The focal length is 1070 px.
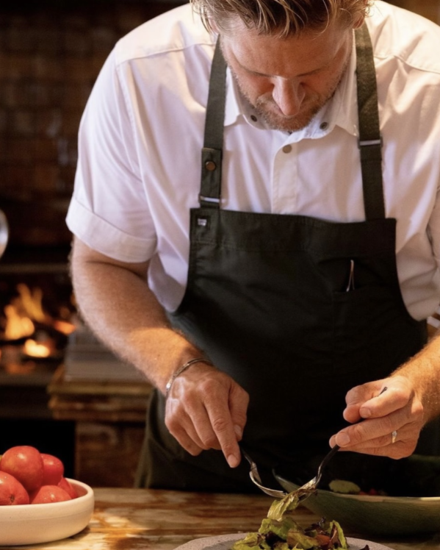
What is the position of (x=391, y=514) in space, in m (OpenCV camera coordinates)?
(0.25, 0.36, 1.60)

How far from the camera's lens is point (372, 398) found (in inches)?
59.6

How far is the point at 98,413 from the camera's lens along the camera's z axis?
2.93 meters

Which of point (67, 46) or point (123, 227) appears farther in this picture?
point (67, 46)

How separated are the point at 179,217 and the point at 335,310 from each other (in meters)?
0.32

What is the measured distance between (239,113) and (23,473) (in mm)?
708

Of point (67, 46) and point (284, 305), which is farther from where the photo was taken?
point (67, 46)

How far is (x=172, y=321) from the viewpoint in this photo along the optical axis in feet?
6.70

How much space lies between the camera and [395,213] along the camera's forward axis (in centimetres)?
187

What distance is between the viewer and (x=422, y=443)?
2003 mm

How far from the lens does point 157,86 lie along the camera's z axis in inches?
74.7

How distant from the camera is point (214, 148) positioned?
6.18 feet

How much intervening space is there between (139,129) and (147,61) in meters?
0.12

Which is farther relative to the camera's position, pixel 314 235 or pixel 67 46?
pixel 67 46

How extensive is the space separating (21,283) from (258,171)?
2.73m

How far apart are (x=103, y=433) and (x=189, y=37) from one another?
1.37 metres

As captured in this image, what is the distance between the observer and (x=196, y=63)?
190 centimetres

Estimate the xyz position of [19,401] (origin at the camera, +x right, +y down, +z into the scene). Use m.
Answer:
(-0.74, 0.47, 3.95)

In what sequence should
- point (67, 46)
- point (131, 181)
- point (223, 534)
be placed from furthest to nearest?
point (67, 46), point (131, 181), point (223, 534)

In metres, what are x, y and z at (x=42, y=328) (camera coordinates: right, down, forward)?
(-0.73, 0.22, 4.37)

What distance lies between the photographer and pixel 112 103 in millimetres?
1917

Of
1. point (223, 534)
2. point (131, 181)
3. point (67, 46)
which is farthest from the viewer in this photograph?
point (67, 46)

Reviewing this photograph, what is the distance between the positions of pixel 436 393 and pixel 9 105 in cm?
320
